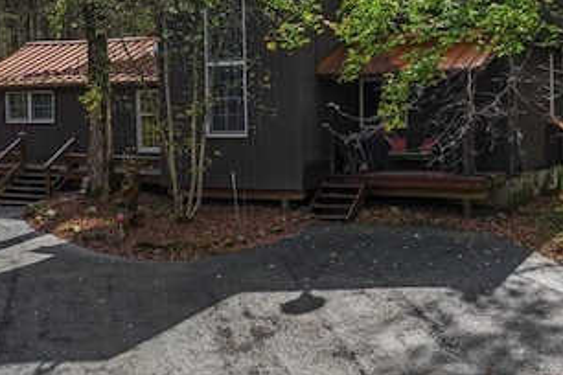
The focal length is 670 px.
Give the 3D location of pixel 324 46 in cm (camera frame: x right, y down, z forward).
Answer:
(84, -274, 1282)

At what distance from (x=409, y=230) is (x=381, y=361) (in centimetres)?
498

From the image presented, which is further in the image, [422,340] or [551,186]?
[551,186]

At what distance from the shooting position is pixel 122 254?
1054 centimetres

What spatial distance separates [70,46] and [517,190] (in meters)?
13.7

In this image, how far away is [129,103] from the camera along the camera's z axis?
16.3m

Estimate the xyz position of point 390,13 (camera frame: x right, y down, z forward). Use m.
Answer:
(1.24, -1.97, 7.47)

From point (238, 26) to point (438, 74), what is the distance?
4.97 meters

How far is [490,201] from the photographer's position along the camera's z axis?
11.9 metres

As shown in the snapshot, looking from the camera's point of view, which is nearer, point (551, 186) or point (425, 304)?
point (425, 304)

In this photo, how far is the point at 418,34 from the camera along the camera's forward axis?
7367 mm

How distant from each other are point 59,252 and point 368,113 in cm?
687

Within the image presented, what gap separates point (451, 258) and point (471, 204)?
2792 mm

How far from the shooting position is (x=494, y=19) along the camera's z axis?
6857mm

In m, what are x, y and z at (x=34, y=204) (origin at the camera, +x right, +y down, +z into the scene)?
(-5.38, 0.37, 14.43)

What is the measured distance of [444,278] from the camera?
28.7 feet

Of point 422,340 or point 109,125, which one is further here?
point 109,125

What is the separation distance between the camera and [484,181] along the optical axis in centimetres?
1158

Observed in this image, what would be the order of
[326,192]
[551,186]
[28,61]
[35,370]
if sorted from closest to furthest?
[35,370]
[326,192]
[551,186]
[28,61]

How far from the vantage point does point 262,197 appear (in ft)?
42.1

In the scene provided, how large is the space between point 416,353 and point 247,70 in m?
7.40

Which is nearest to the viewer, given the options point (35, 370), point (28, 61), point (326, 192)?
point (35, 370)

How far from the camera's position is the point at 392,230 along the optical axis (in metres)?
11.2
